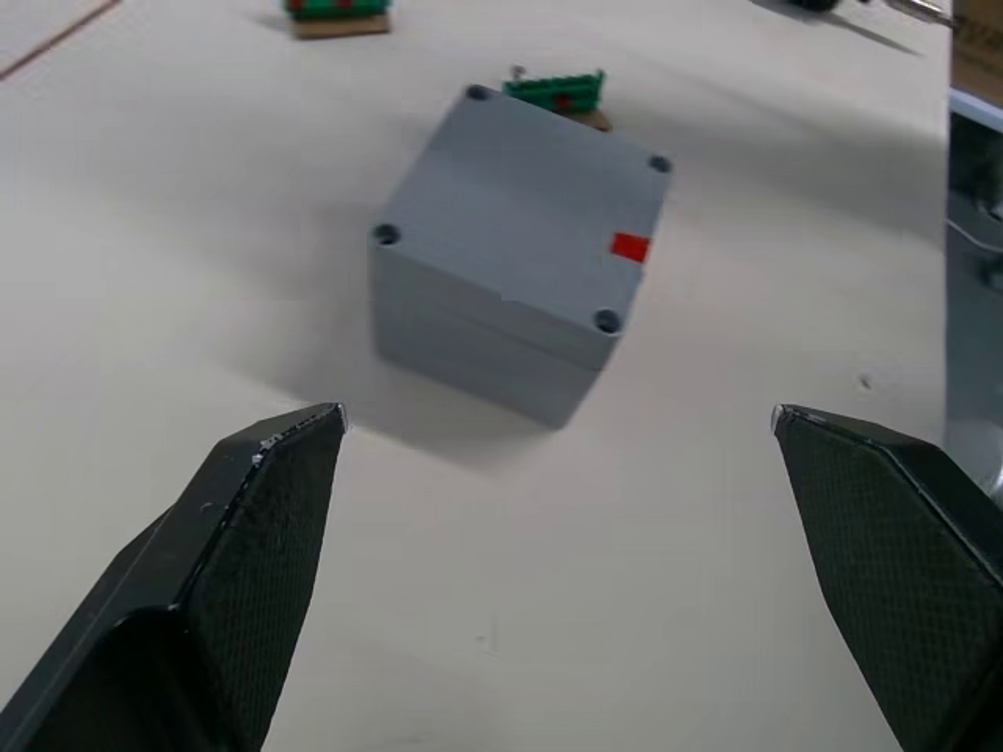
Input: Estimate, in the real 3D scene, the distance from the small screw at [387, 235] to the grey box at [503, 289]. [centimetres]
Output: 3.5
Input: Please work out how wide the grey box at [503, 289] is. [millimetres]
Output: 70
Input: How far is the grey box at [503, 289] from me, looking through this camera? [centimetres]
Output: 16.0
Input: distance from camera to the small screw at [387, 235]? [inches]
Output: 6.5
